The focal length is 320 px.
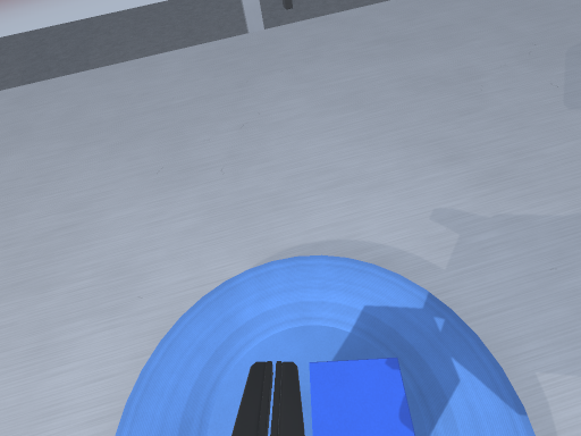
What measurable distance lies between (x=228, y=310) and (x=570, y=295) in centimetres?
20.3

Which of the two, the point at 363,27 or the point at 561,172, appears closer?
the point at 561,172

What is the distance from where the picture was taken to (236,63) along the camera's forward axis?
485mm

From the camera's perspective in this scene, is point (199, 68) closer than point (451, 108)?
No

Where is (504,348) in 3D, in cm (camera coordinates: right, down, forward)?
(11.7, 7.1, 17.5)

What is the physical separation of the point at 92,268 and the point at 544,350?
0.994 feet

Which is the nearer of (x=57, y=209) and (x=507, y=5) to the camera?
(x=57, y=209)

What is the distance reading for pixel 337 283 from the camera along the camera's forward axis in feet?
0.654

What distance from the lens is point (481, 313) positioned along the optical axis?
0.189m

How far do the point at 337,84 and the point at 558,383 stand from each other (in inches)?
13.84

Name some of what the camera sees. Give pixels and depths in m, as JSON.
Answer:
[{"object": "plate", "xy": [319, 328], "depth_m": 0.192}, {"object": "cube", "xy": [359, 399], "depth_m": 0.130}]

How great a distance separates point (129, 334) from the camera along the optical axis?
0.210 meters

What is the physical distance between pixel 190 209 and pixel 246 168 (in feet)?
0.220

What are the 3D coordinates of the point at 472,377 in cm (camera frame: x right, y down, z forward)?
(8.8, 7.7, 15.5)

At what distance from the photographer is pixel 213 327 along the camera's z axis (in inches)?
7.53

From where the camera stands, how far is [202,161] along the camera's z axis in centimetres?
32.7

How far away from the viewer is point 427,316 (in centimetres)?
17.6

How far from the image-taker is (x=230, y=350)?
0.187m
